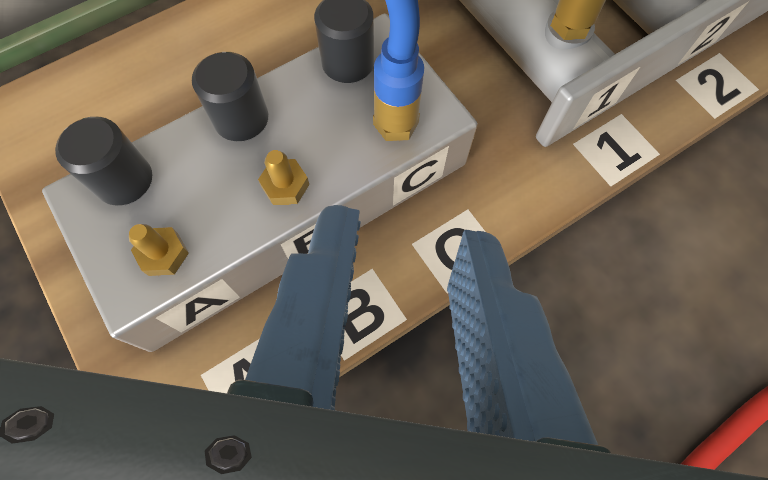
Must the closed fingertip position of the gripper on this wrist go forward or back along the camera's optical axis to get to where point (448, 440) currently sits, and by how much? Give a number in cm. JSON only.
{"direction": "back", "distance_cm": 8.8}

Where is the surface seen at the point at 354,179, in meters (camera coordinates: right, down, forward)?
(-0.011, -0.023, 0.202)

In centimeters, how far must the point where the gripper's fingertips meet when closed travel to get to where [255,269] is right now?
7.5

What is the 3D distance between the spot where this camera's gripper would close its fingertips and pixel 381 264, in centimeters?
7.4

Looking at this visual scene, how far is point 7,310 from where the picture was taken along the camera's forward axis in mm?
231

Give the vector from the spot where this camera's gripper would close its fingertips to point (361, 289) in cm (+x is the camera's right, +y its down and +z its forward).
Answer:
(-1.5, 1.8, 6.9)

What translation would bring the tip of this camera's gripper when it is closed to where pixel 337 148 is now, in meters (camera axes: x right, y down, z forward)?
(-0.024, -0.038, 0.054)

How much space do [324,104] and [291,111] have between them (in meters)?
0.013

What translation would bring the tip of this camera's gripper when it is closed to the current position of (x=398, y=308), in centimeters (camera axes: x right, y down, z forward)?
(0.0, 2.5, 6.7)

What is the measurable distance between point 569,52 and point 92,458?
9.03 inches

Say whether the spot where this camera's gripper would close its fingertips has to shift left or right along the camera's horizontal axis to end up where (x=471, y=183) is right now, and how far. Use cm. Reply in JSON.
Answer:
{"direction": "right", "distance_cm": 3.3}

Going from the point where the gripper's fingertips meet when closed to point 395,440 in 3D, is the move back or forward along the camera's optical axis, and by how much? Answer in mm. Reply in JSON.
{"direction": "back", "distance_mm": 90}

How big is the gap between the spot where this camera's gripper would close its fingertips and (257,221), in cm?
6.9

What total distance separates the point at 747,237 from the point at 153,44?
297 mm

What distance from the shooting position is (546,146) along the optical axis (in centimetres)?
24.5

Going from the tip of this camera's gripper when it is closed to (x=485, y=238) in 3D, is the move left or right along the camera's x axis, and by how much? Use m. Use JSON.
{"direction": "right", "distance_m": 0.021}

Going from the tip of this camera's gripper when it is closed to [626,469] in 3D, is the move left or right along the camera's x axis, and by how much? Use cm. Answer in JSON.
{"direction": "right", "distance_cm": 2.4}

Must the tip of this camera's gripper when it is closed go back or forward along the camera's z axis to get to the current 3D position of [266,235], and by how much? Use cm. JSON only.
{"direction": "forward", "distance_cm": 4.2}

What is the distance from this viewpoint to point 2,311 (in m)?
0.231

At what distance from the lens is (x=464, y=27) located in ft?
0.889
